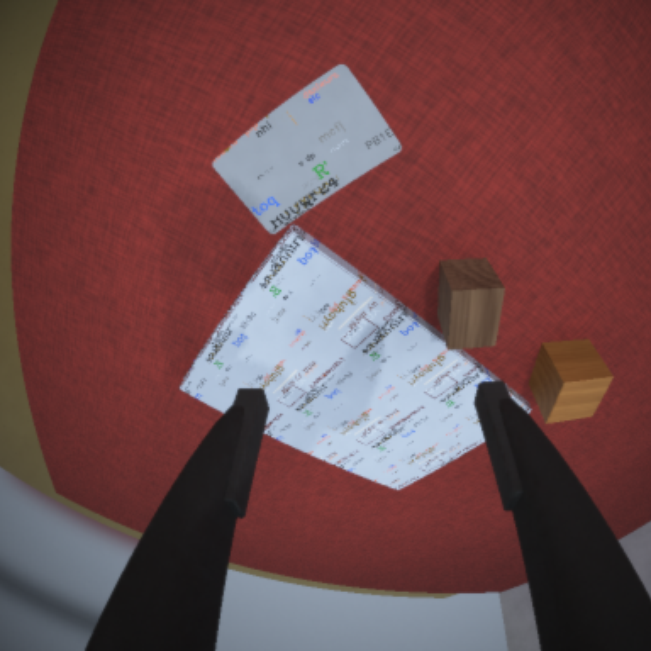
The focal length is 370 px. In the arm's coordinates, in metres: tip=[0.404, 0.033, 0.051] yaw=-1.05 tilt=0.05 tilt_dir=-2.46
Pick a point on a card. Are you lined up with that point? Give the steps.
Card: pixel (307, 150)
Going straight down, the gripper lands at: (365, 236)
Offset right in the image: about -0.027 m
Offset up in the image: about 0.051 m
Image right, in the arm's axes = (cos(yaw), sin(yaw)) = (cos(-1.05), sin(-1.05)) = (0.498, -0.867)
Image up, in the arm's axes = (-sin(yaw), cos(yaw)) = (0.867, 0.498)
Move = offset right * image right + offset up * image up = -0.027 * (0.498, -0.867) + 0.051 * (0.867, 0.498) = (0.031, 0.049) m
New position = tip + move = (0.404, 0.033) + (0.031, 0.049) = (0.435, 0.082) m
Length of the move = sqrt(0.031^2 + 0.049^2) = 0.058 m
Lined up (within 0.02 m)? 0.058 >= 0.02, so no
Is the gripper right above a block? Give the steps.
Block: pixel (468, 302)
Going straight down, the gripper lands at: (365, 236)
Offset right in the image: about 0.053 m
Offset up in the image: about -0.022 m
Image right, in the arm's axes = (cos(yaw), sin(yaw)) = (cos(-1.05), sin(-1.05)) = (0.498, -0.867)
Image up, in the arm's axes = (-sin(yaw), cos(yaw)) = (0.867, 0.498)
Move = offset right * image right + offset up * image up = 0.053 * (0.498, -0.867) + (-0.022) * (0.867, 0.498) = (0.007, -0.057) m
New position = tip + move = (0.404, 0.033) + (0.007, -0.057) = (0.411, -0.024) m
Length of the move = sqrt(0.007^2 + (-0.057)^2) = 0.057 m
Lined up (within 0.02 m)? 0.057 >= 0.02, so no
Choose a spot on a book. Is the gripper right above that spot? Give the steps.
Book: pixel (343, 368)
Going straight down, the gripper lands at: (365, 236)
Offset right in the image: about -0.018 m
Offset up in the image: about -0.089 m
Image right, in the arm's axes = (cos(yaw), sin(yaw)) = (cos(-1.05), sin(-1.05)) = (0.498, -0.867)
Image up, in the arm's axes = (-sin(yaw), cos(yaw)) = (0.867, 0.498)
Move = offset right * image right + offset up * image up = -0.018 * (0.498, -0.867) + (-0.089) * (0.867, 0.498) = (-0.086, -0.029) m
New position = tip + move = (0.404, 0.033) + (-0.086, -0.029) = (0.318, 0.004) m
Length of the move = sqrt((-0.086)^2 + (-0.029)^2) = 0.091 m
Lined up (within 0.02 m)? 0.091 >= 0.02, so no
